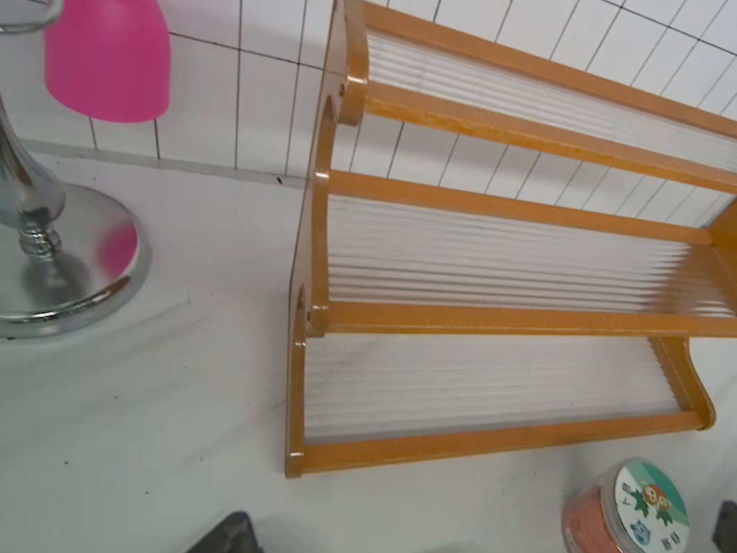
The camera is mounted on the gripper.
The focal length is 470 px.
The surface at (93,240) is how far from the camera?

492 millimeters

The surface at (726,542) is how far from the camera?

77 millimeters

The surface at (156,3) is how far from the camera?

419 millimeters

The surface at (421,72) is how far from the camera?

307 millimeters

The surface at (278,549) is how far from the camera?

382 millimeters

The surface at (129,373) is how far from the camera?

440 millimeters

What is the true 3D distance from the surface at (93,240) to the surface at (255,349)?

170 millimeters

